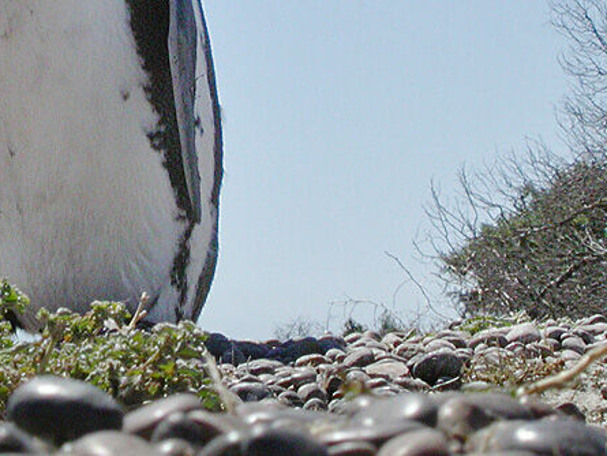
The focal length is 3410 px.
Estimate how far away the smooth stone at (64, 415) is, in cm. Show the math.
Endpoints: (6, 403), (122, 422)
Real size ≈ 4.5 cm
Size in pixels = √((122 − 6)² + (422 − 403)²) = 118 px
Depth = focal length × real size ÷ size in pixels = 3410 × 4.5 ÷ 118 = 130.0 cm
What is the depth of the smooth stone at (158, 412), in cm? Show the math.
Endpoints: (126, 432), (195, 396)
Real size ≈ 3.0 cm
Size in pixels = √((195 − 126)² + (432 − 396)²) = 78 px
Depth = focal length × real size ÷ size in pixels = 3410 × 3.0 ÷ 78 = 131.2 cm
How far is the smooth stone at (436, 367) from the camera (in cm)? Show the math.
Endpoints: (410, 375), (465, 359)
Real size ≈ 3.1 cm
Size in pixels = √((465 − 410)² + (375 − 359)²) = 57 px
Depth = focal length × real size ÷ size in pixels = 3410 × 3.1 ÷ 57 = 185.5 cm
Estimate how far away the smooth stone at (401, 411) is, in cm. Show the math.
Endpoints: (354, 415), (436, 420)
Real size ≈ 3.0 cm
Size in pixels = √((436 − 354)² + (420 − 415)²) = 82 px
Depth = focal length × real size ÷ size in pixels = 3410 × 3.0 ÷ 82 = 124.8 cm
